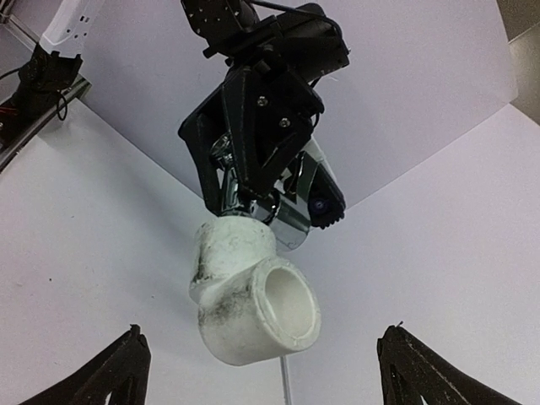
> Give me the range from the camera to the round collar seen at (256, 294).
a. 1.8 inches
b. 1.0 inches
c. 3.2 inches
c. 3.2 inches
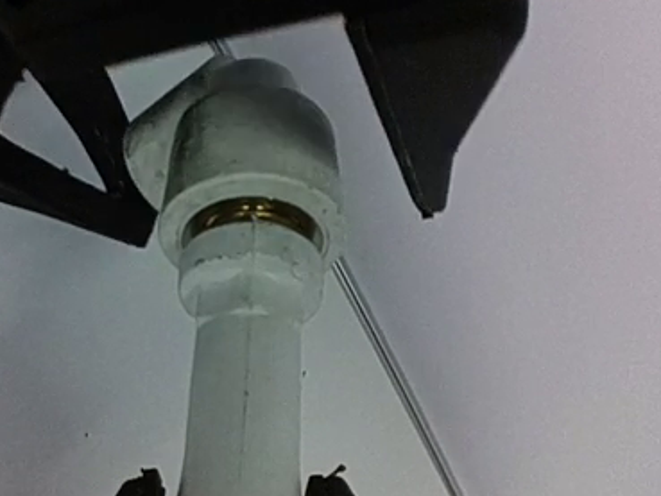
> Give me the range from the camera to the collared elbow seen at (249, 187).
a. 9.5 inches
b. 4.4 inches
b. 4.4 inches
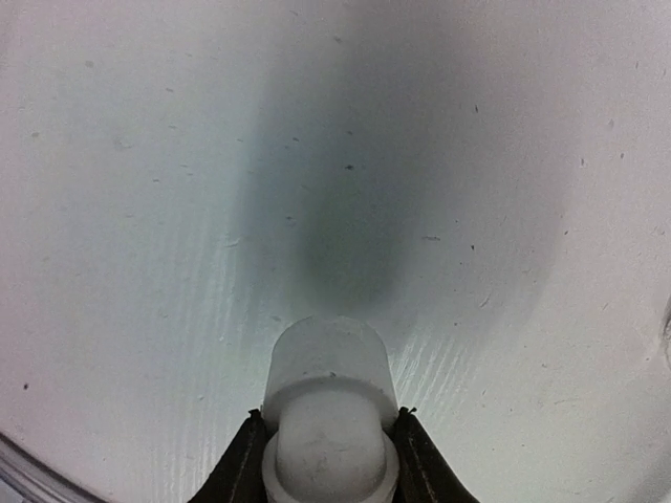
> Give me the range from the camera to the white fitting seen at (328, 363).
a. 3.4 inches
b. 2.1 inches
a. 3.4 inches
